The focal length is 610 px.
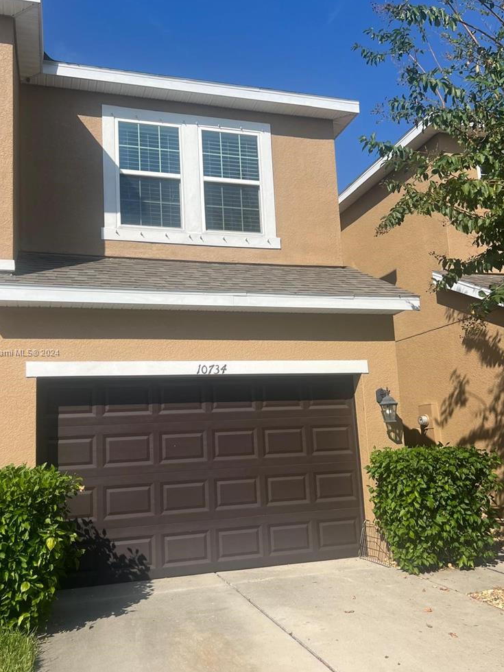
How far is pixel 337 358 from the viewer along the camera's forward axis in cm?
832

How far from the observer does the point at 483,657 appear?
4773 millimetres

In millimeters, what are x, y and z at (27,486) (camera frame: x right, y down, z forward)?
(-2042, 1371, 5493)

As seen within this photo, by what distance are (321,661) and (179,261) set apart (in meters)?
5.81

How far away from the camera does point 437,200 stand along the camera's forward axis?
6.75 meters

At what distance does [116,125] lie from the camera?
915 centimetres

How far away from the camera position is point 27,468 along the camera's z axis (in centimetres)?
642

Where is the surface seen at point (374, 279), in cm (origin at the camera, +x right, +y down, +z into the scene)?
(186, -86, 936)

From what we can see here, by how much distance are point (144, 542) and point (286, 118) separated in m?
6.90

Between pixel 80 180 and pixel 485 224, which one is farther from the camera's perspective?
pixel 80 180

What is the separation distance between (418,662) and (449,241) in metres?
7.44

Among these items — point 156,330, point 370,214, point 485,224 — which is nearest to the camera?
point 485,224

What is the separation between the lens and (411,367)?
38.1 feet

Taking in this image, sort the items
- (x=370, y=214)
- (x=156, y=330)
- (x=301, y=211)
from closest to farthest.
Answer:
1. (x=156, y=330)
2. (x=301, y=211)
3. (x=370, y=214)

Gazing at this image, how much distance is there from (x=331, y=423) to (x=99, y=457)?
3.15 metres

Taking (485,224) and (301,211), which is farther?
(301,211)

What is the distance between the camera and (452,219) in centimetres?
670

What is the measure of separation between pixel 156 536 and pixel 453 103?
618 centimetres

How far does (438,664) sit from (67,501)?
439 centimetres

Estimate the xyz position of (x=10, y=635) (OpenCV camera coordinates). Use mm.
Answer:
(-2062, 2557, 5115)

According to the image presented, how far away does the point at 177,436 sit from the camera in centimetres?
771

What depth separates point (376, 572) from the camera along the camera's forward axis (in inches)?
291

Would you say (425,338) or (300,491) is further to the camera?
(425,338)
